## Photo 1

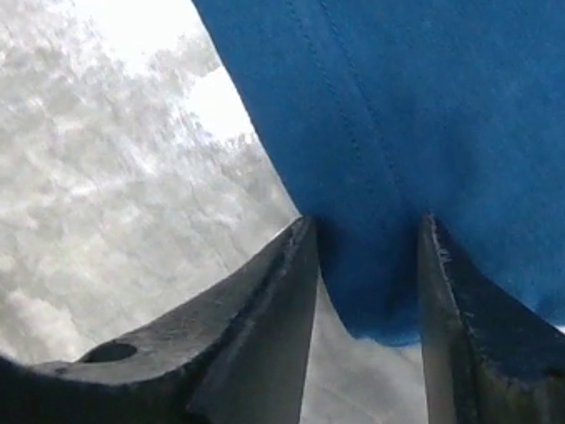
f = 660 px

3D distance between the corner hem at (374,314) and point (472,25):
6.9 cm
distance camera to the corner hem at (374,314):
15.3 cm
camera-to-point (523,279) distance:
14.2 cm
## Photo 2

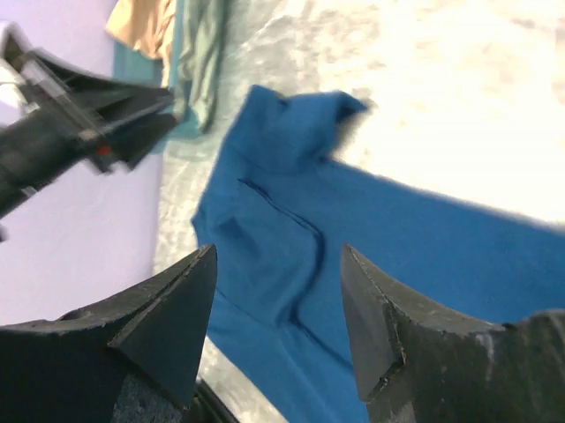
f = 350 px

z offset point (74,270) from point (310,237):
29.5 cm
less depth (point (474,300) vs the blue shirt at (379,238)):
Point (474,300)
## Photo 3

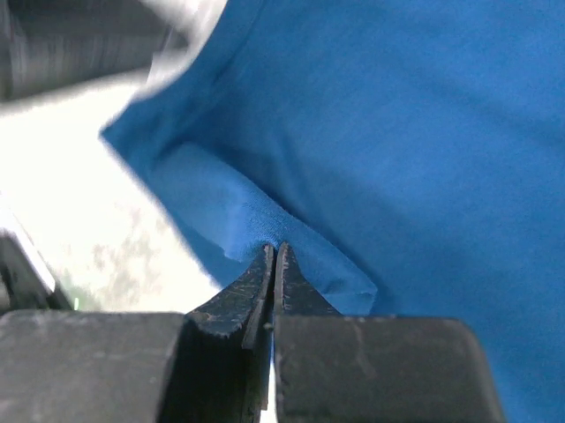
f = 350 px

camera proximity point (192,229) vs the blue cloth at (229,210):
The blue cloth at (229,210)
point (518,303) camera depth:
20.5 cm
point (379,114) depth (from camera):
22.2 cm
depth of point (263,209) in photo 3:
22.0 cm
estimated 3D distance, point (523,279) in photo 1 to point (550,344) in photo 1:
6.9 cm
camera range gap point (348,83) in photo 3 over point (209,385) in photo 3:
18.1 cm
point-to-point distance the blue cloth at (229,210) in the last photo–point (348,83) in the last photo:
11.4 cm
